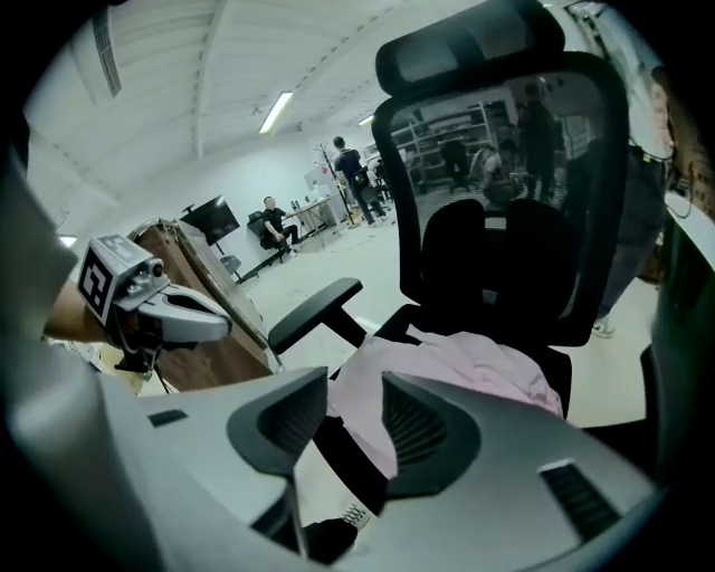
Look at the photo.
How much distance separates the camera from the surface at (272, 149)? A rough figure will do. Tell me briefly.
Answer: 3.0 meters or so.
Depth estimate for the pink garment seen at (468, 369), please. A rough figure will do. Tell me briefly. Answer unknown if you can't see it.
Answer: I'd estimate 0.3 meters.
